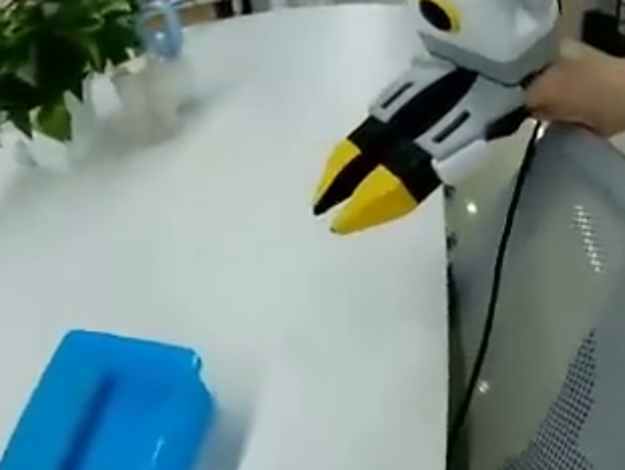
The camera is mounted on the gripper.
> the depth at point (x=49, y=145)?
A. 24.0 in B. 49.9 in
A.
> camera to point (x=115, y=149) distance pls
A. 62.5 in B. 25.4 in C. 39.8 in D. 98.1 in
B.
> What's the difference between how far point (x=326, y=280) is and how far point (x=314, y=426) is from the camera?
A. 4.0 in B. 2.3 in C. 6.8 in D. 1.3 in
A.
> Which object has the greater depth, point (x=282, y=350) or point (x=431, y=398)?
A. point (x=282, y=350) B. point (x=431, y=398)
A.
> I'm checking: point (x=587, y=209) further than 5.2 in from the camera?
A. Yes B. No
A.
